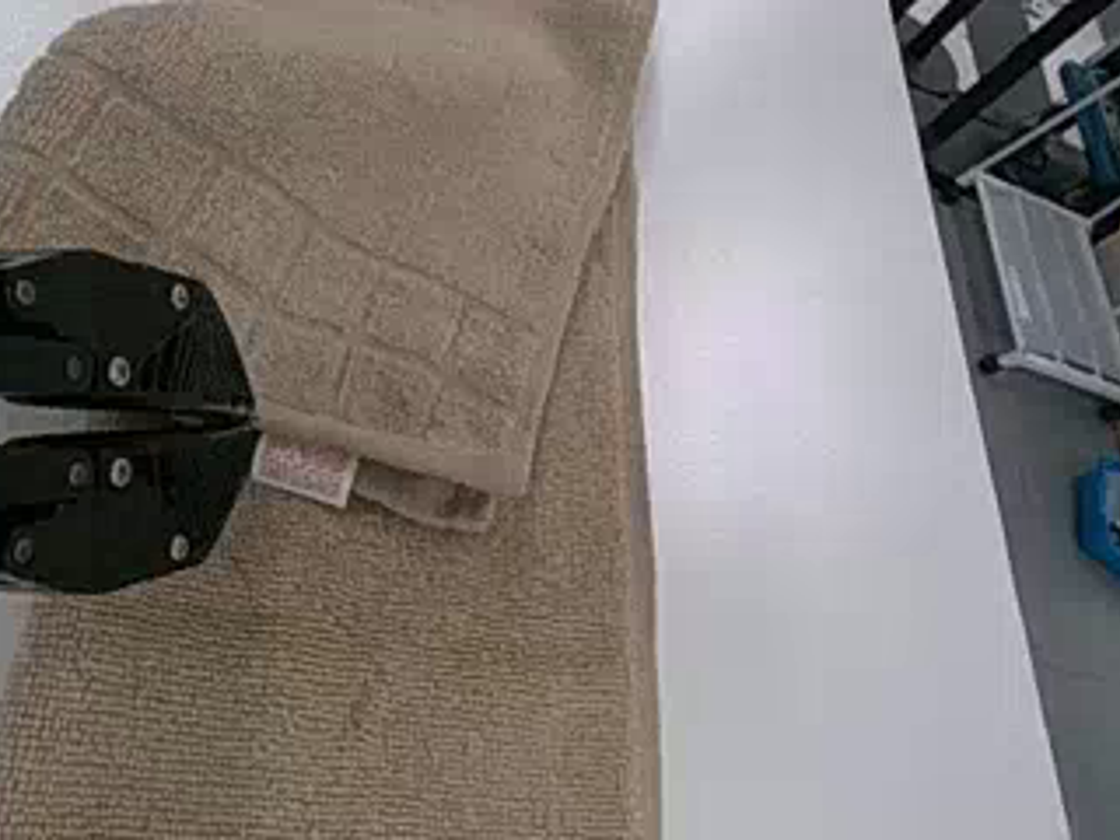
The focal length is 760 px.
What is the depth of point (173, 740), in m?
0.176
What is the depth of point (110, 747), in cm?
17.1
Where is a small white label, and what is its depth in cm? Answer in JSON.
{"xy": [309, 470], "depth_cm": 21.0}
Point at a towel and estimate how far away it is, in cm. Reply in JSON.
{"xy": [344, 155], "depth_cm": 24.7}
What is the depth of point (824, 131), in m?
0.385
